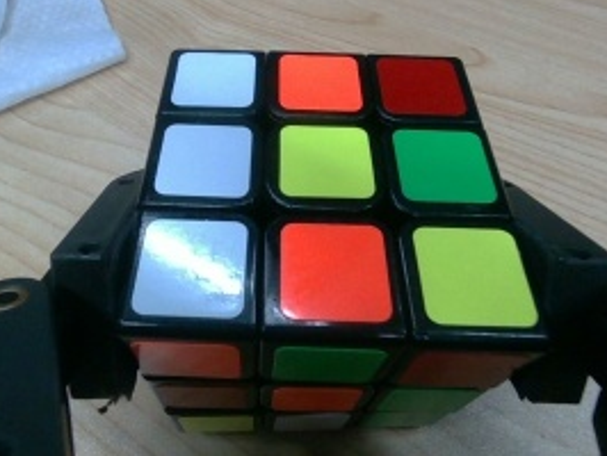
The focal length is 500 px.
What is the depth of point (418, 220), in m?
0.066
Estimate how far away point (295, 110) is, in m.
0.075
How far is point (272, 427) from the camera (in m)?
0.099
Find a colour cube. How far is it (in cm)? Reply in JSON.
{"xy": [334, 311], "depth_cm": 5.8}
